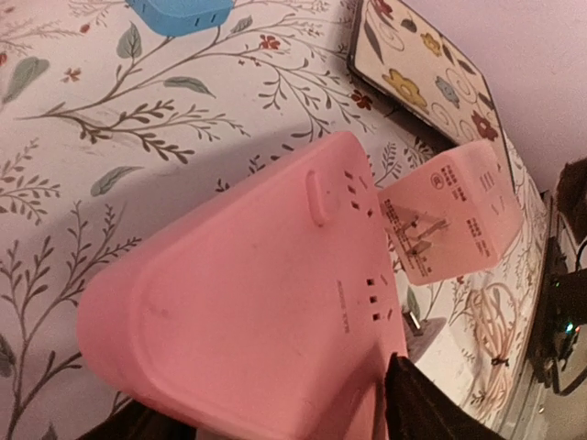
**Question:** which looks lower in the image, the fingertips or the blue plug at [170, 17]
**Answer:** the fingertips

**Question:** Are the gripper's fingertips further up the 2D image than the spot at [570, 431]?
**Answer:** yes

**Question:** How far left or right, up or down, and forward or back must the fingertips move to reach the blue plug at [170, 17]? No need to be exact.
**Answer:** left by 0.07 meters; up by 0.12 meters; forward by 0.11 meters

